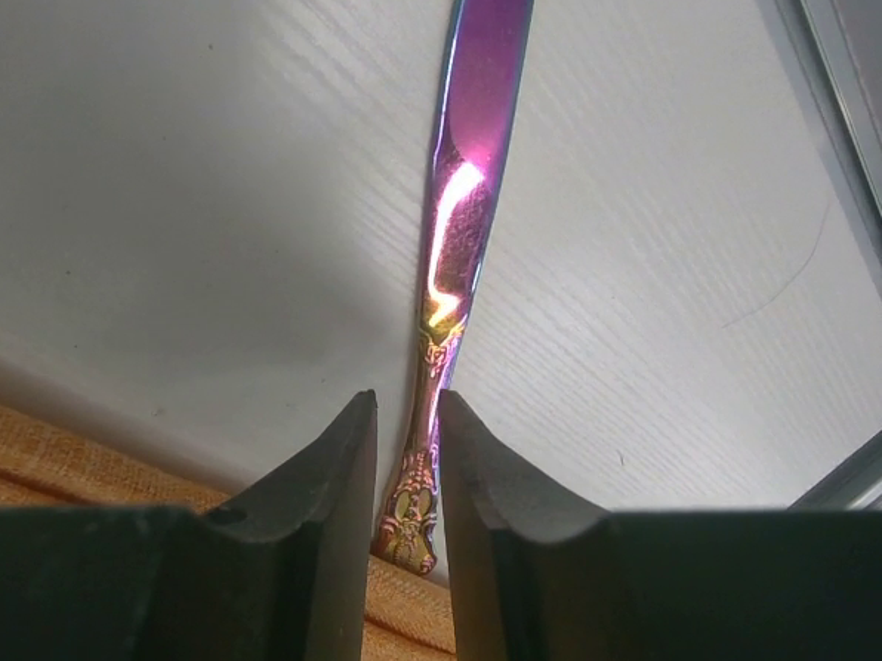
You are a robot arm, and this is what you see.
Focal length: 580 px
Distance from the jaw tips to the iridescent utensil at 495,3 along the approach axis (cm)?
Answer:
5.4 cm or so.
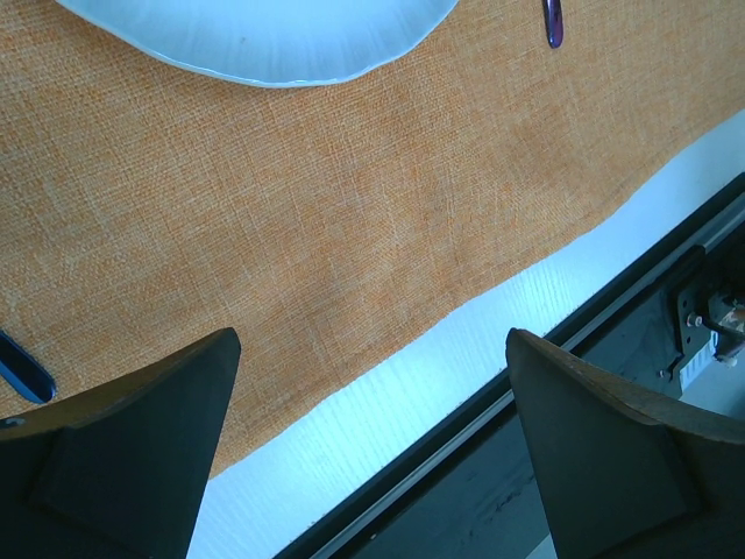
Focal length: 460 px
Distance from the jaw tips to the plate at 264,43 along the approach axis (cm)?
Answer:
8.2 cm or so.
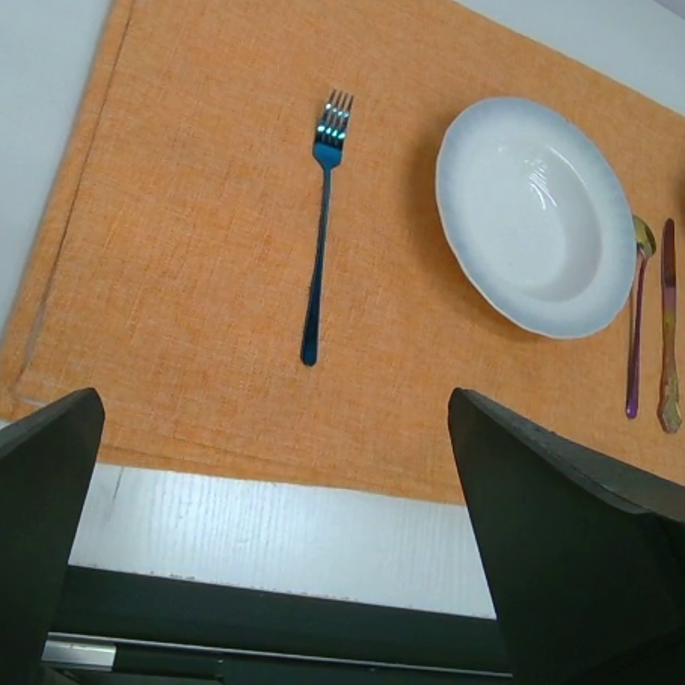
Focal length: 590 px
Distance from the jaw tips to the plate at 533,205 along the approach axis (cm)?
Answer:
32.4 cm or so.
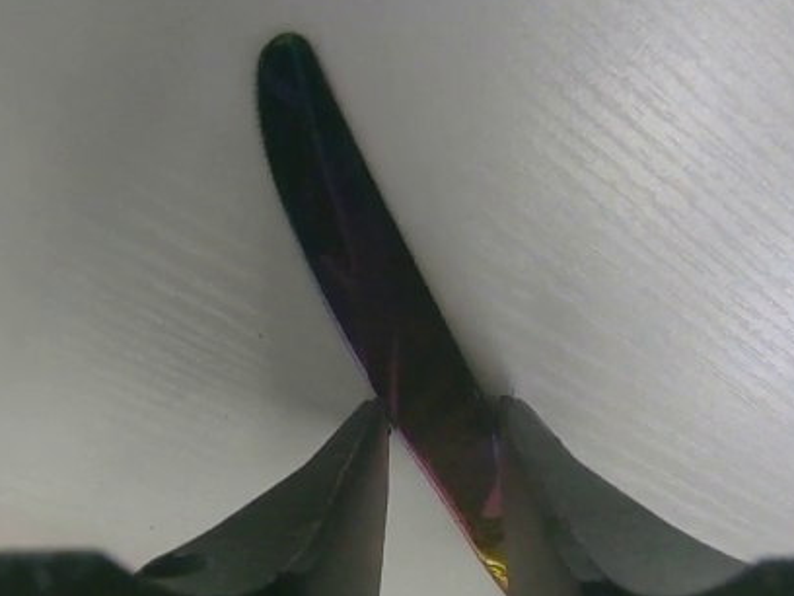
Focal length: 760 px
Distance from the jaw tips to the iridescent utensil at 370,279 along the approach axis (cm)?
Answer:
0.8 cm or so.
